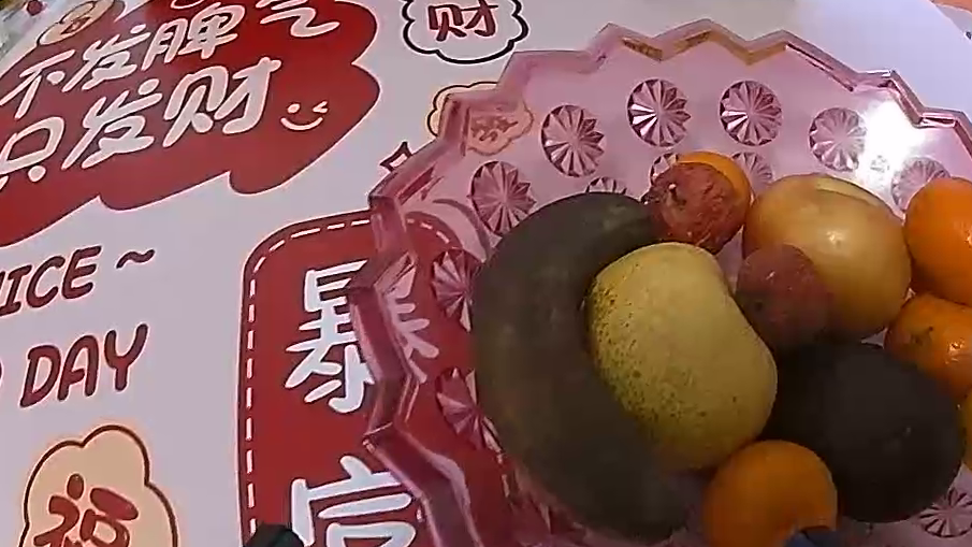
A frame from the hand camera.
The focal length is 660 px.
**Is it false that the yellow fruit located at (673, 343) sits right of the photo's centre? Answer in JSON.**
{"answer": "no"}

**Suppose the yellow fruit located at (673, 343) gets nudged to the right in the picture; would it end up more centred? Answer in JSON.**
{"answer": "no"}

